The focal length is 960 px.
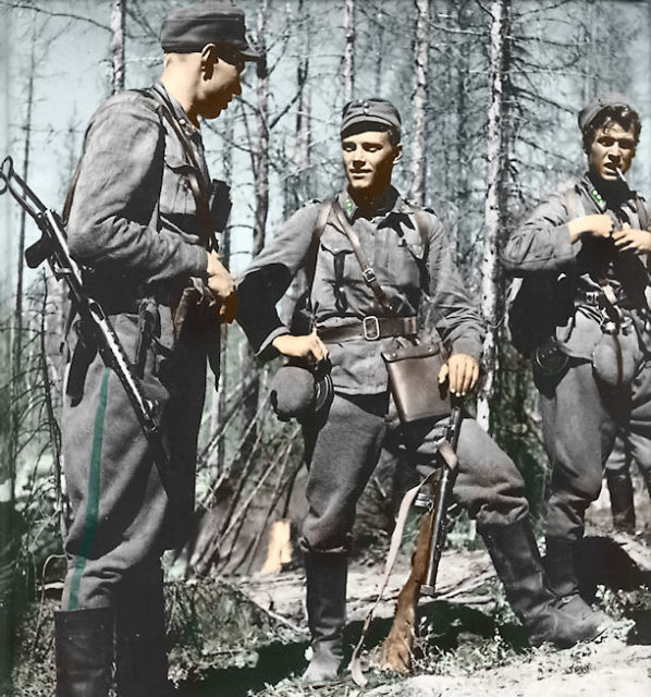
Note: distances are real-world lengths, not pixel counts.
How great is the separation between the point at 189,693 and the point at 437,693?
3.74ft

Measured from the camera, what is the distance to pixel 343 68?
16.4 feet

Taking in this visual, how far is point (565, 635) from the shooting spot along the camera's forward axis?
4.34 meters

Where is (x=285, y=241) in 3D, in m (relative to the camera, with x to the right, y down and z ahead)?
(-0.18, -0.49, 4.36)

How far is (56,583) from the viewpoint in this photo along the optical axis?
4.57 meters

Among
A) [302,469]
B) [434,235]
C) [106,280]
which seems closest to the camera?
[106,280]

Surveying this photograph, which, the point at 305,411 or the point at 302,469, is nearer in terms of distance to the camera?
the point at 305,411

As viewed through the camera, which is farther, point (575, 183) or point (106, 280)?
point (575, 183)

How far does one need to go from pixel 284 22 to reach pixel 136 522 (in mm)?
2551

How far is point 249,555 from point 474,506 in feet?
5.02

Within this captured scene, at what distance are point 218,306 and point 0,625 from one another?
6.19ft

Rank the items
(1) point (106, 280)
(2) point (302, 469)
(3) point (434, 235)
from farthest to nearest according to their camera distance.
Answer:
(2) point (302, 469)
(3) point (434, 235)
(1) point (106, 280)

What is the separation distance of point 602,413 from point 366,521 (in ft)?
4.25

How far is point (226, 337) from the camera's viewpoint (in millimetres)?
4762

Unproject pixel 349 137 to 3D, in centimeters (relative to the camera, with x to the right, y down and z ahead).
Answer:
(11, -95, 434)

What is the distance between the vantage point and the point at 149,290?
3777mm

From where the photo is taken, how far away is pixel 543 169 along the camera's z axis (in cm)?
504

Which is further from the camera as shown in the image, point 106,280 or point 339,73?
point 339,73

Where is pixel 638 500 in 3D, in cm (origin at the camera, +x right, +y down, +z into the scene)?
(161, 78, 493)

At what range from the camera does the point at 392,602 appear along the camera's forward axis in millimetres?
4785

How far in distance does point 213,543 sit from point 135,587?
1.48 meters

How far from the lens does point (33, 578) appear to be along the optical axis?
182 inches

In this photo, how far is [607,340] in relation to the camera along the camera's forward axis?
461 cm
